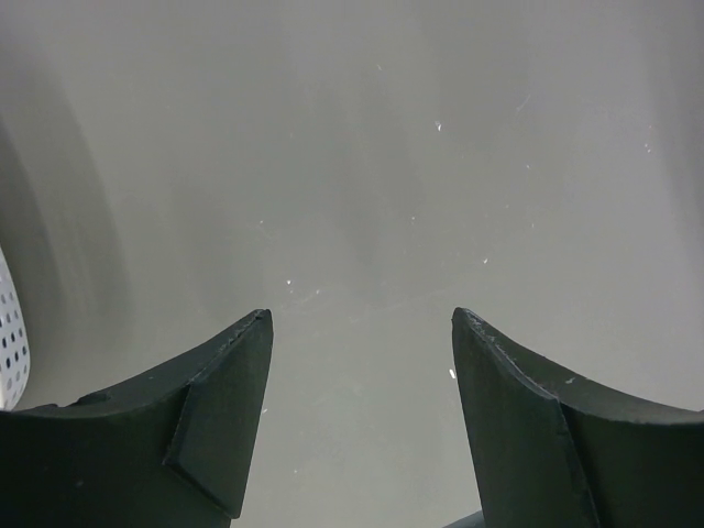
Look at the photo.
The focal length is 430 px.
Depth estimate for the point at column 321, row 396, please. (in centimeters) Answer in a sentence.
The point at column 321, row 396 is at a depth of 31.2 centimeters.

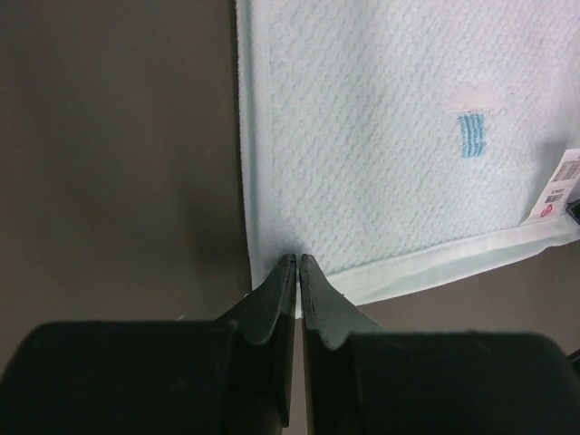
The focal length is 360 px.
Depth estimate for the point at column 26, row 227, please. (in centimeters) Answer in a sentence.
The point at column 26, row 227 is at a depth of 10.9 centimeters.

